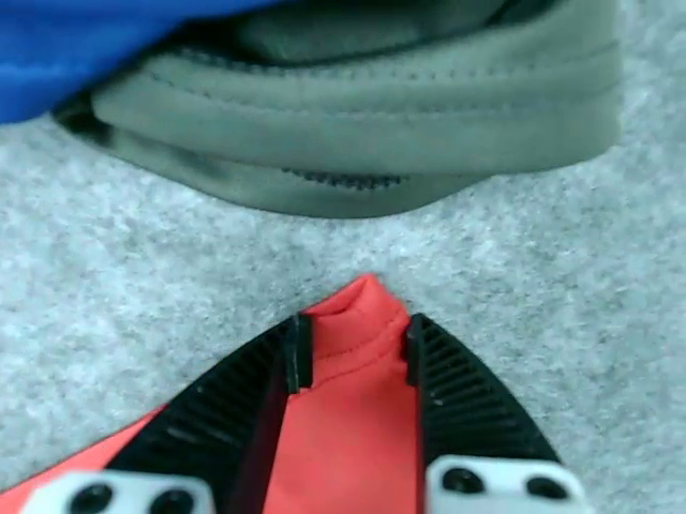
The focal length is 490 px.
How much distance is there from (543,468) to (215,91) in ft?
0.254

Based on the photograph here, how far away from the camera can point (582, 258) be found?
10.6 cm

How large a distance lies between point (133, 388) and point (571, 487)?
0.096 meters

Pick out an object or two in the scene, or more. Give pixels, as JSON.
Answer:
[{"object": "folded olive-grey garment", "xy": [354, 118]}]

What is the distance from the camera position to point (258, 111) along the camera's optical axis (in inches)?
2.92

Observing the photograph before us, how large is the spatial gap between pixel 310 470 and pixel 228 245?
0.225 ft

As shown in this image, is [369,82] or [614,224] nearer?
[369,82]

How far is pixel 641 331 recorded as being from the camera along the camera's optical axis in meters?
0.114

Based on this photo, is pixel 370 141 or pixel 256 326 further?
pixel 256 326

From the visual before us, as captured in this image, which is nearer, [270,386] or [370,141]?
[370,141]

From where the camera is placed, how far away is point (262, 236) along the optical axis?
103mm

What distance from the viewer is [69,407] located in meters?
0.122

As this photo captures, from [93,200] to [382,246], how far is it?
0.198 ft

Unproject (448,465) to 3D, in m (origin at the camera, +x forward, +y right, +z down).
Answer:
(0.077, 0.019, 0.034)

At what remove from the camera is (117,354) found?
11.5cm

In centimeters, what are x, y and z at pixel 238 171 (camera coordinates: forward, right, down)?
(9.6, -1.8, -1.6)

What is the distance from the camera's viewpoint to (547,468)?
0.077m

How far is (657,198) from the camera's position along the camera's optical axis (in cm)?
10.1
